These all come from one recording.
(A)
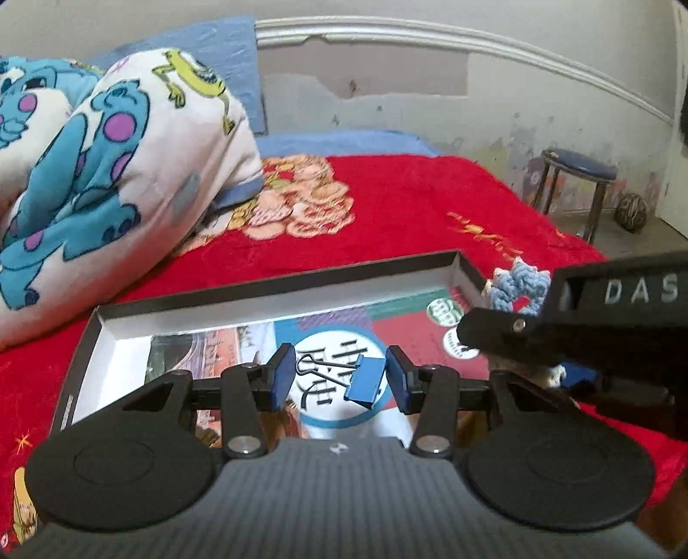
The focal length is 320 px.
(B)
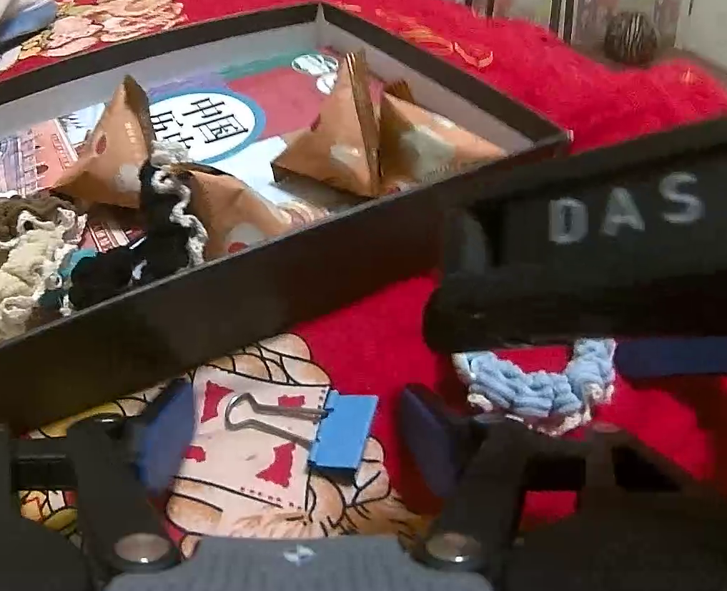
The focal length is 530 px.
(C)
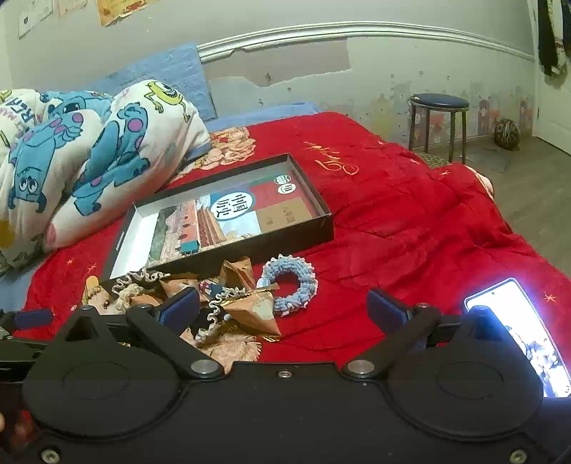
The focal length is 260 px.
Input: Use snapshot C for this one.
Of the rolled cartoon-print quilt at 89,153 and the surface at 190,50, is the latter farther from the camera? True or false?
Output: true
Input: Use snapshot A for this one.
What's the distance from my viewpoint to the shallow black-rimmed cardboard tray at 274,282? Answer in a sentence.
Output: The distance between the lens and the shallow black-rimmed cardboard tray at 274,282 is 24.8 centimetres.
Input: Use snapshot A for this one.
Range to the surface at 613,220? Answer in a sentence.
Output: From where the picture was taken, the surface at 613,220 is about 149.8 centimetres away.
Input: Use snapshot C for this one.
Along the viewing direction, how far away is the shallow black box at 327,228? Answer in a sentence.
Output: The shallow black box at 327,228 is at a depth of 32.4 centimetres.
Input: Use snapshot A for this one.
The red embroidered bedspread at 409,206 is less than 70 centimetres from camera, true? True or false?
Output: true
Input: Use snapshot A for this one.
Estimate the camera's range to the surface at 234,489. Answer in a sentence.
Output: The surface at 234,489 has a depth from the camera of 4.6 centimetres.
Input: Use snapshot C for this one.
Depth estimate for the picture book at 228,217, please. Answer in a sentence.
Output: The picture book at 228,217 has a depth from the camera of 41.8 centimetres.
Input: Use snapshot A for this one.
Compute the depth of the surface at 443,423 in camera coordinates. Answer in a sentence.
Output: From where the picture was taken, the surface at 443,423 is about 6.9 centimetres away.
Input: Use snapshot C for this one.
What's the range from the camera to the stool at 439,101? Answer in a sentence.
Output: The stool at 439,101 lies at roughly 97.5 centimetres from the camera.
